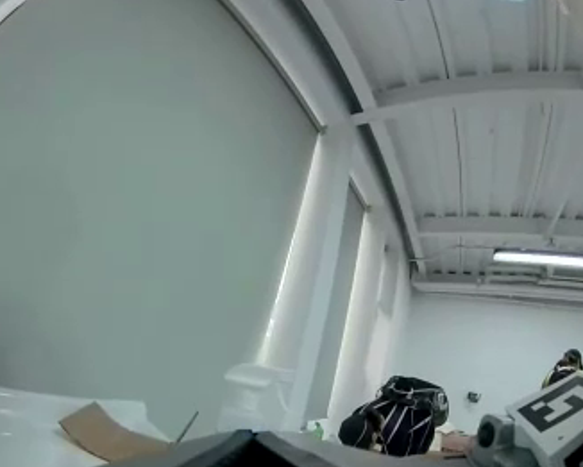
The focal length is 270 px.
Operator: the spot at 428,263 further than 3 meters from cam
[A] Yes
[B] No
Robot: A
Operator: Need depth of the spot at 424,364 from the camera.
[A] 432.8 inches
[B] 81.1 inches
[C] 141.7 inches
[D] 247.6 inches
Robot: C
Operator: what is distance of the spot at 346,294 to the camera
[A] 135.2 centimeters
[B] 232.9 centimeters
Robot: B
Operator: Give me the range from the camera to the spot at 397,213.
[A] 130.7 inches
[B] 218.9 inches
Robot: A
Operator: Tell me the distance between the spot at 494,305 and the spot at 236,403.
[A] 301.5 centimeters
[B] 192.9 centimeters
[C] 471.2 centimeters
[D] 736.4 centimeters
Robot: C
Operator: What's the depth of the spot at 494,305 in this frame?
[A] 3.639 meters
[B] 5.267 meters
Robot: A
